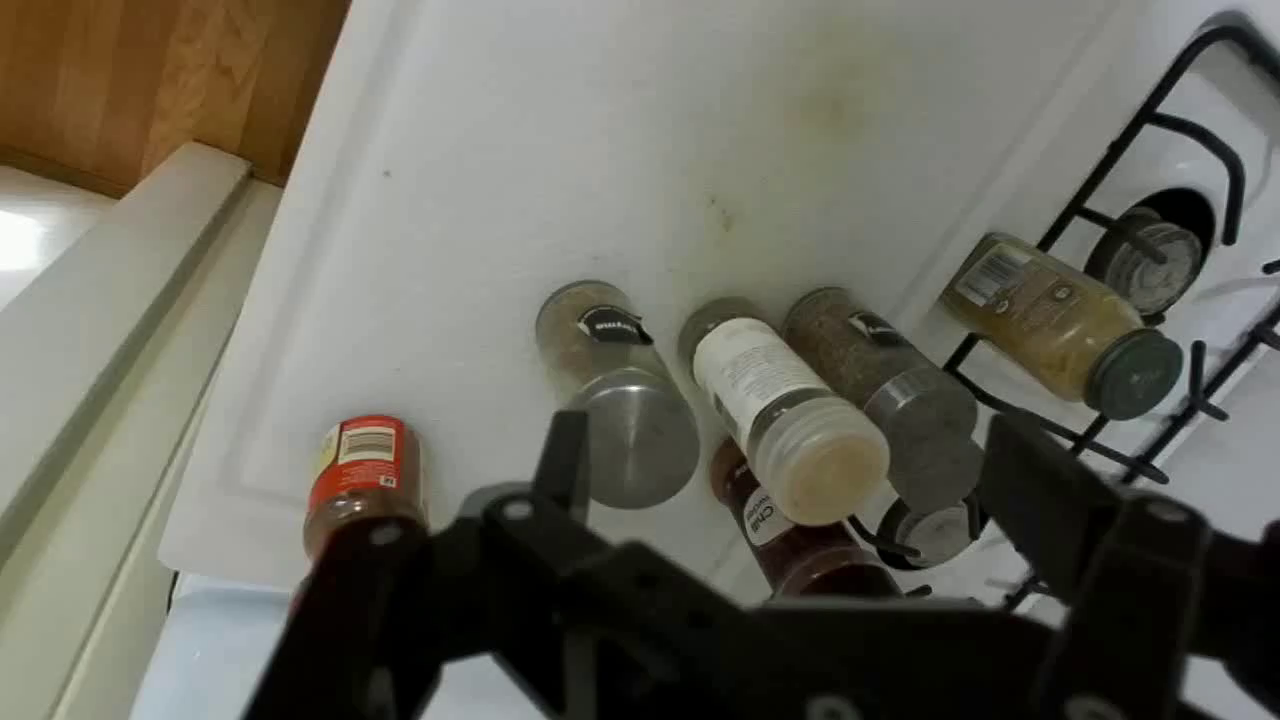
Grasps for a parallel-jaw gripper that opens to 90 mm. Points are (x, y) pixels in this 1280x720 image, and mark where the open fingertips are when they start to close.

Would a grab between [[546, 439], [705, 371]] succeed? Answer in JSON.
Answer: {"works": true}

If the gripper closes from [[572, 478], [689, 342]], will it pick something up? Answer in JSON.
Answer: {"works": true}

